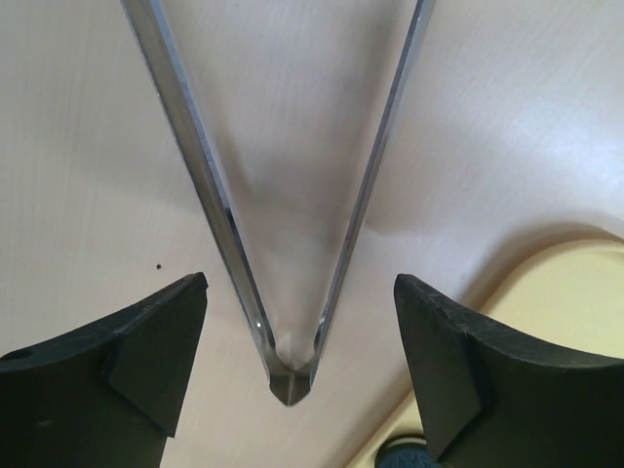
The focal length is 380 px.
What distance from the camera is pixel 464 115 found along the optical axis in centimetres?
15.1

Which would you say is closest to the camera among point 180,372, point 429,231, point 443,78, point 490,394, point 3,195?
point 490,394

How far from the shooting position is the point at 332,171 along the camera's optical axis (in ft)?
0.545

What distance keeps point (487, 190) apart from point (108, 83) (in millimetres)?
169

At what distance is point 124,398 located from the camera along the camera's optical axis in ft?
0.285

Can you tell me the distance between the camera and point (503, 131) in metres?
0.151

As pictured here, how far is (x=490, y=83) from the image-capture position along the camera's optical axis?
0.145m

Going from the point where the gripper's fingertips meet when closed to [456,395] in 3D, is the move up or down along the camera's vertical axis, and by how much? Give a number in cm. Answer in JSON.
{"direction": "down", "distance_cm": 1.9}

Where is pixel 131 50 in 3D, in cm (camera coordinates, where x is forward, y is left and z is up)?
(15.6, 7.6, 7.8)

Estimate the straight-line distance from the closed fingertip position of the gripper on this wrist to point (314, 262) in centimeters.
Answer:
3.7

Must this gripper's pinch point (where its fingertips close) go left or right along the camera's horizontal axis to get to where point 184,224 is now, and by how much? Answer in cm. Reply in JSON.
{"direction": "left", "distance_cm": 5.8}

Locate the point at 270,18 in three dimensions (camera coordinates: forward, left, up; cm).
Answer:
(14.5, 1.7, 8.5)

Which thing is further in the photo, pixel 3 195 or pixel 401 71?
pixel 3 195

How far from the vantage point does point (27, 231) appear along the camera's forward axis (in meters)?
0.200

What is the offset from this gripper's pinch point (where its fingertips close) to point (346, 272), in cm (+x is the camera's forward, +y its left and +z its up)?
(3.6, -2.1, 0.0)

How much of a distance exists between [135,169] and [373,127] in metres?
0.111

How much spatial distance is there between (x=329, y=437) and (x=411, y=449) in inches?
2.03

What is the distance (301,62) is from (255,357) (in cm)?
15.4

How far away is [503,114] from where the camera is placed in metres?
0.149

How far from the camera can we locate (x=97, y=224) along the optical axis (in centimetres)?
19.3

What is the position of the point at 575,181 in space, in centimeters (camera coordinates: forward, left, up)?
(15.6, -10.8, 2.4)

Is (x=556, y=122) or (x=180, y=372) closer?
(x=180, y=372)

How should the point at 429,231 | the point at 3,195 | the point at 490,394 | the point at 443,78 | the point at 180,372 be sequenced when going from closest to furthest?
the point at 490,394 < the point at 180,372 < the point at 443,78 < the point at 429,231 < the point at 3,195

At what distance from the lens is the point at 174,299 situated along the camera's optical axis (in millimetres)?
117

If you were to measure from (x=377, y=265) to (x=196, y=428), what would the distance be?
0.555 feet

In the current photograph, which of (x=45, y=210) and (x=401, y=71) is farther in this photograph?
(x=45, y=210)

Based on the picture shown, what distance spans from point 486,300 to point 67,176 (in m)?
0.212
